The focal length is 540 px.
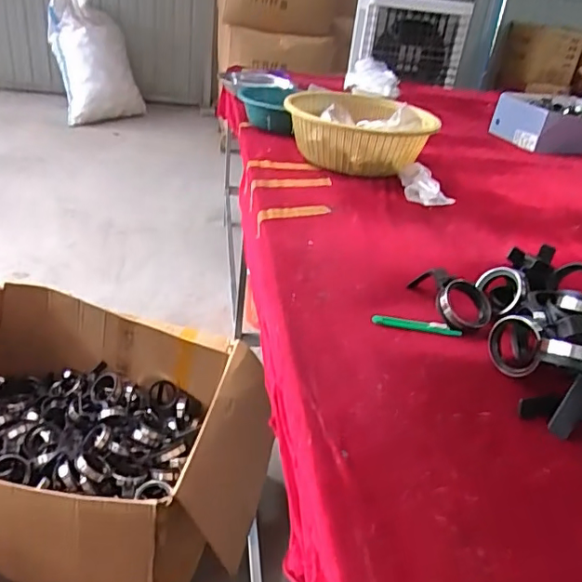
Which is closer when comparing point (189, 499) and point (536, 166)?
point (189, 499)

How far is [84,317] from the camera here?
1.28 meters

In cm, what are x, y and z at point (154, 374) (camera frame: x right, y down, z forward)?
(-33.3, 20.4, 131.8)

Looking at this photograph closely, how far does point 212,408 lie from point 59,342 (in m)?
0.50

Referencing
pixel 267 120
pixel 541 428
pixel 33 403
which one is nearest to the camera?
pixel 541 428

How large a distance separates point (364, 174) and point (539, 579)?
0.90m

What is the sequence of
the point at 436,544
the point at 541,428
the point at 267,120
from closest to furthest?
the point at 436,544
the point at 541,428
the point at 267,120

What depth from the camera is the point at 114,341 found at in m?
1.30

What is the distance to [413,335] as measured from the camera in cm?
69.9

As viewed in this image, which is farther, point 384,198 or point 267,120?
point 267,120

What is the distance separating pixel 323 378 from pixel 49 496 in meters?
0.50

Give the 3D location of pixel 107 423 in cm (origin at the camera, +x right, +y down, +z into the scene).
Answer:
(-37.9, 27.4, 111.2)

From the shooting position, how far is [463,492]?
0.49m

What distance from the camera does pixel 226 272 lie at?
6.911 feet

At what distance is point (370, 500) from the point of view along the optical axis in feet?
1.56

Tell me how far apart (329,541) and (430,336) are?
328mm

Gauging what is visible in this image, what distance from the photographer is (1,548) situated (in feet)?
2.94

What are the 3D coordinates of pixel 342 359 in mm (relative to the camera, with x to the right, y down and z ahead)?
(61, 81, 639)

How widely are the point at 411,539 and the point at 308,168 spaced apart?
90.4cm

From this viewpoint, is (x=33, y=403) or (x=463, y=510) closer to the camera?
(x=463, y=510)

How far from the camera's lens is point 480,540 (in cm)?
45.5

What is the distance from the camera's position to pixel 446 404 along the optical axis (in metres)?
0.59

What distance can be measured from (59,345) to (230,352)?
43.2 centimetres
